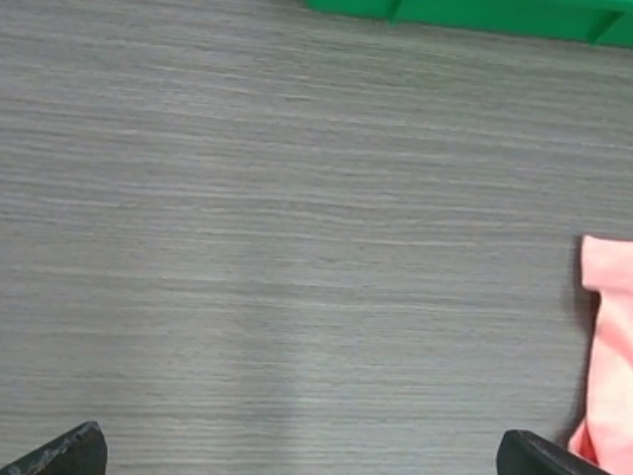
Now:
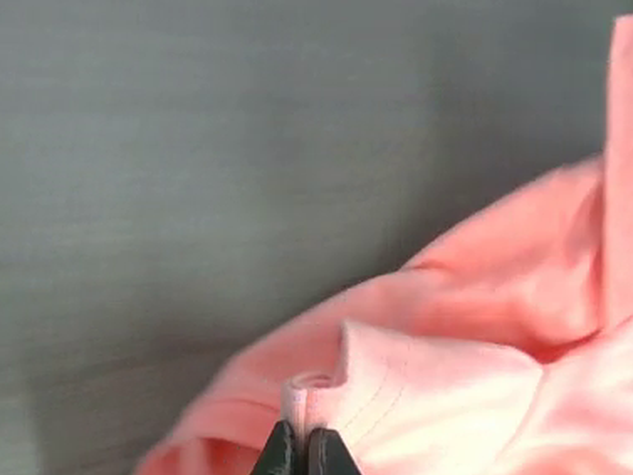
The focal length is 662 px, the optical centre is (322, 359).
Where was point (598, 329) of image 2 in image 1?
out of view
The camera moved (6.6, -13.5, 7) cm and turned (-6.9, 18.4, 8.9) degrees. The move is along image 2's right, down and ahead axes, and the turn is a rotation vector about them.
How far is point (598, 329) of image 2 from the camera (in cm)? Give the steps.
Match in image 1: out of view, so can't triangulate
Depth ≈ 31.2 cm
